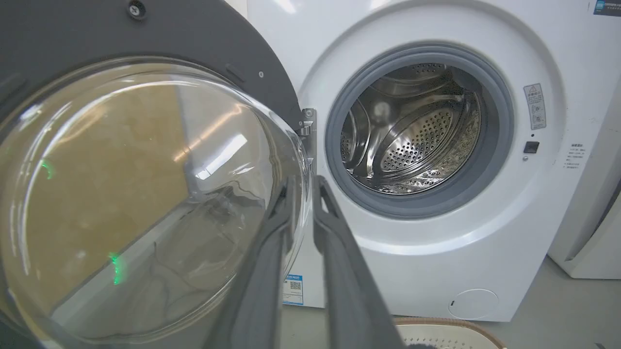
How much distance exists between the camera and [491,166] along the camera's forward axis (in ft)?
1.430

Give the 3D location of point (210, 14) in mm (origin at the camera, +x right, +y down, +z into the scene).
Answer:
(-98, -157, 234)

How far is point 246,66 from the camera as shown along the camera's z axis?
0.282 meters

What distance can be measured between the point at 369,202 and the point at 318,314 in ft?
1.193

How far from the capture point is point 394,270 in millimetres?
537

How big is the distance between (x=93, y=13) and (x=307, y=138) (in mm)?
318

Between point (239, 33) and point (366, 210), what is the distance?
0.399m

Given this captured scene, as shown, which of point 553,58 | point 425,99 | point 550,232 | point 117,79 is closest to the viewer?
point 117,79

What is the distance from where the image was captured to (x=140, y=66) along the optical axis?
0.653 ft

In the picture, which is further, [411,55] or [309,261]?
[309,261]

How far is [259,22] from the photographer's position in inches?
15.07

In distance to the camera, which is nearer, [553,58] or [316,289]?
[553,58]

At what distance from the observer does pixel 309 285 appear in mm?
593

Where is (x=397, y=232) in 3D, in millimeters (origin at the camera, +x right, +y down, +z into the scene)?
(196, 140, 517)

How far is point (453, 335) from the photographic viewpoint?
1.489ft

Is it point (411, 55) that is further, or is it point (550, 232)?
point (550, 232)

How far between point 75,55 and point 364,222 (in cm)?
50.1

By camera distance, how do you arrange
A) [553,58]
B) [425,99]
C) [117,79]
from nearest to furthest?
1. [117,79]
2. [553,58]
3. [425,99]

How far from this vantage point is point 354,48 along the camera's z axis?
0.393 m

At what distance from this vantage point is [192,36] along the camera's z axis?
0.226 m

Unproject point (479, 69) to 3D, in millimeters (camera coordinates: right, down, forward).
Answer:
(279, -163, 374)

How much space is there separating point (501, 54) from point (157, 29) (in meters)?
0.475

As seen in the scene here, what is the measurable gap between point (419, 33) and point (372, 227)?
379 mm
